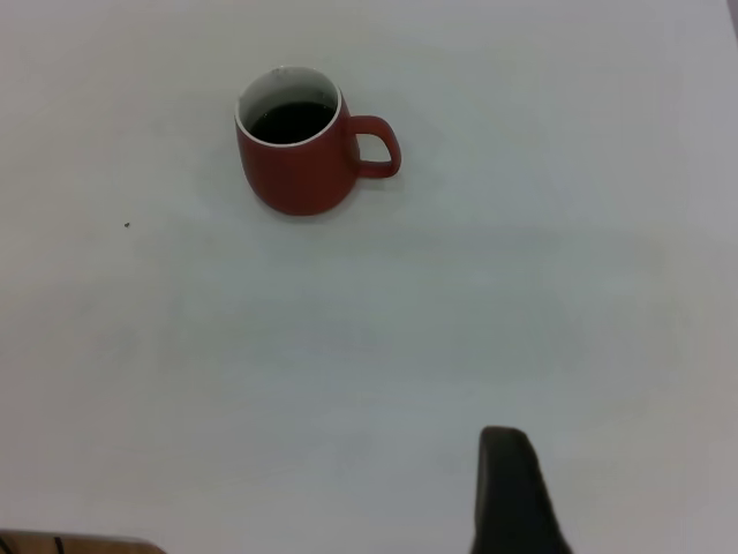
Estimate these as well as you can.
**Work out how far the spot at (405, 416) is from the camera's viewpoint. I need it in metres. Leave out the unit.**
0.486

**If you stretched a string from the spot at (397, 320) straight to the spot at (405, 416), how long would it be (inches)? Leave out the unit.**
2.9

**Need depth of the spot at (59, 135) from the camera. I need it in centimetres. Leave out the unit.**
62.1

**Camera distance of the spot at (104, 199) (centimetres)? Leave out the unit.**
58.6

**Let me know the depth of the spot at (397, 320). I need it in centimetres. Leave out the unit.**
52.2

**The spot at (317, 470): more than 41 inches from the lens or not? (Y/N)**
N

